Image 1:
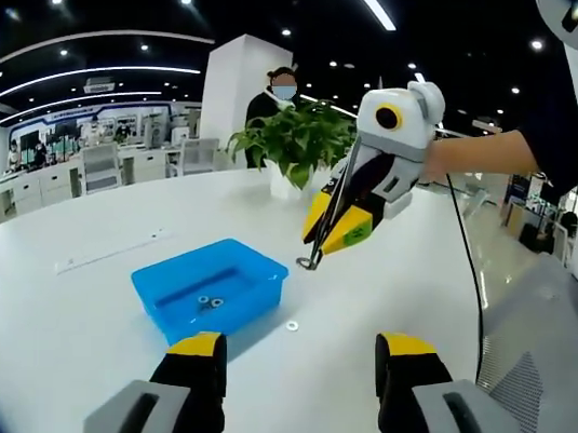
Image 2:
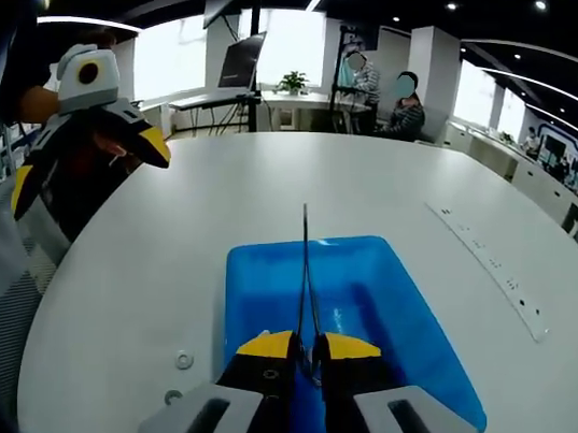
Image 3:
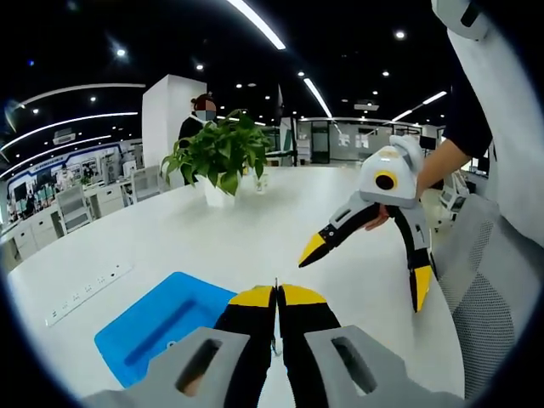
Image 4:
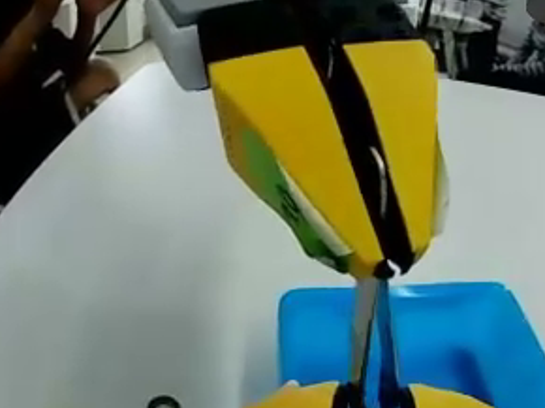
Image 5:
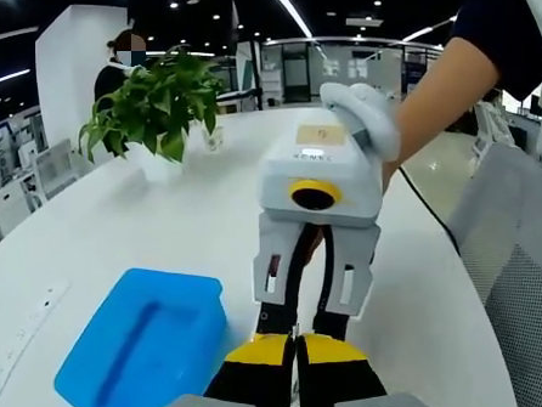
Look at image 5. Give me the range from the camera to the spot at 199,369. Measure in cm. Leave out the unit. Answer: 17.5
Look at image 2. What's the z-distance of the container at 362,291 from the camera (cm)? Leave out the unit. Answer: 18.3
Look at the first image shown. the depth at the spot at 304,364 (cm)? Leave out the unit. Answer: 19.9
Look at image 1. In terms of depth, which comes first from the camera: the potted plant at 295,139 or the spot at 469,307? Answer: spot at 469,307
